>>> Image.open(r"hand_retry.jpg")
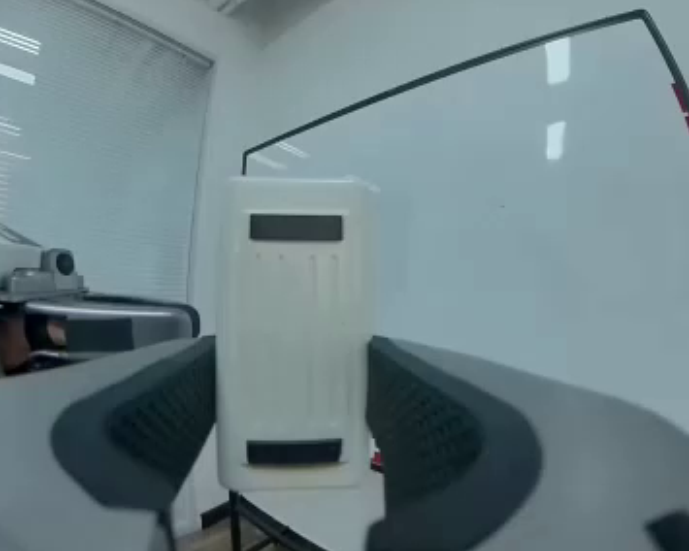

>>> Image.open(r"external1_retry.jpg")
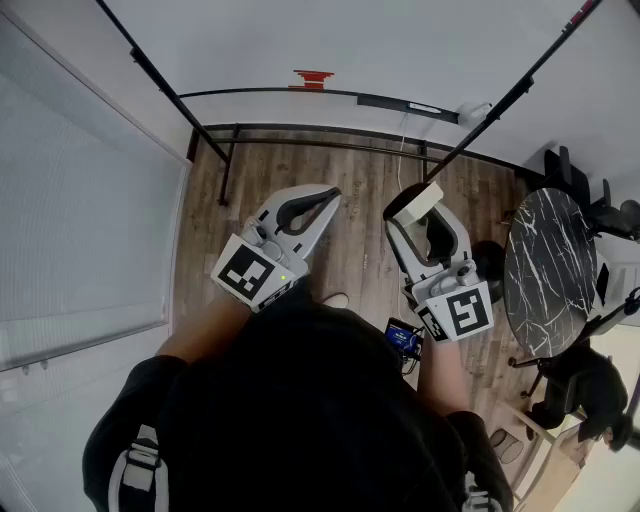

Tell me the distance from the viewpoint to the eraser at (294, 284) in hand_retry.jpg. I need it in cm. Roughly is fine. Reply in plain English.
The distance between the lens and the eraser at (294, 284) in hand_retry.jpg is 10 centimetres.
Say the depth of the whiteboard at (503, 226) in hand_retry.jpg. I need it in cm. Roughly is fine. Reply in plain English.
The whiteboard at (503, 226) in hand_retry.jpg sits 55 centimetres from the camera.
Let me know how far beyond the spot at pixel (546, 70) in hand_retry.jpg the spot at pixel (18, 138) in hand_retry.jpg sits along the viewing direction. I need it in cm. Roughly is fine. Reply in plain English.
The camera's distance to the spot at pixel (18, 138) in hand_retry.jpg is greater than its distance to the spot at pixel (546, 70) in hand_retry.jpg by 11 centimetres.
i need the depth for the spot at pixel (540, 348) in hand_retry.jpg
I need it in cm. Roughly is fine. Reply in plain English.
The camera is separated from the spot at pixel (540, 348) in hand_retry.jpg by 53 centimetres.
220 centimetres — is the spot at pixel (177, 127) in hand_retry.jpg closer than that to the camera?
Yes
